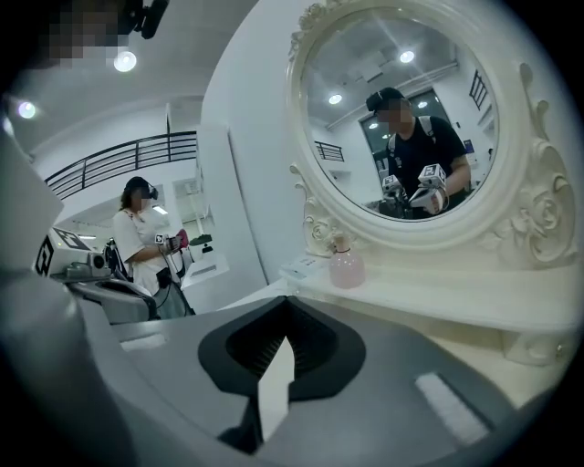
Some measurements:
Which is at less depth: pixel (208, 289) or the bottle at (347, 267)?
bottle at (347, 267)
